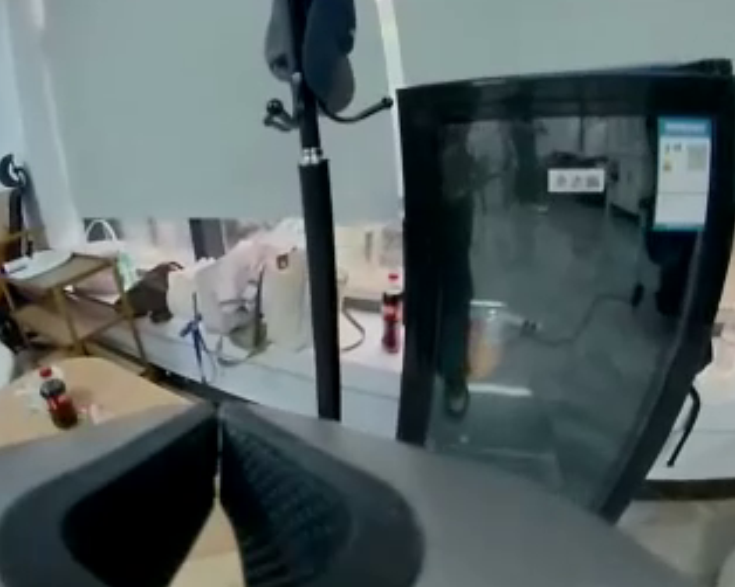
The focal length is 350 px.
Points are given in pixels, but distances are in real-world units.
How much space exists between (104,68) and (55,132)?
575 millimetres

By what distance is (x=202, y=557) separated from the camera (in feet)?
1.487

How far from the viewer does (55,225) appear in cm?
135.7

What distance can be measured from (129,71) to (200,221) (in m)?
0.723

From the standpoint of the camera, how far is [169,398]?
0.757 metres

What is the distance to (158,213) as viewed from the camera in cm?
128.9

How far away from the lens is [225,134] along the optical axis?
1.059m

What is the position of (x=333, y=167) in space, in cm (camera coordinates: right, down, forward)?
(-8.7, -37.4, 102.8)

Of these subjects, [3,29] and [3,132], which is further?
[3,132]

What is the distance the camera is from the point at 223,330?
41.70 inches

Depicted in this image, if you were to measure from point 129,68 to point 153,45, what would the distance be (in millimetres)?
173

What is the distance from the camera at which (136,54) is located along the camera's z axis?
0.985 m

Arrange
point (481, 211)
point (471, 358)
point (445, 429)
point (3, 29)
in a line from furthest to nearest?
point (3, 29), point (445, 429), point (471, 358), point (481, 211)

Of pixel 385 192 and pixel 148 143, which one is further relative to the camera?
pixel 148 143

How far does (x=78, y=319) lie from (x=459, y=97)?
147.0cm

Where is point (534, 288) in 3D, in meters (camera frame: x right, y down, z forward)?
(0.189, -0.002, 0.418)

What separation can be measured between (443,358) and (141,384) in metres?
0.744

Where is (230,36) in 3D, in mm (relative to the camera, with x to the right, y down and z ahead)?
(-385, -835, 897)

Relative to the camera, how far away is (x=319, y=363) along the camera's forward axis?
66.8 centimetres

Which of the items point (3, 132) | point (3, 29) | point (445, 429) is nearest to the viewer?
point (445, 429)

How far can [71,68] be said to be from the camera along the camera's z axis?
3.506ft

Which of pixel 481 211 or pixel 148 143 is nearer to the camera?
pixel 481 211

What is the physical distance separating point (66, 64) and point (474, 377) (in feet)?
6.750
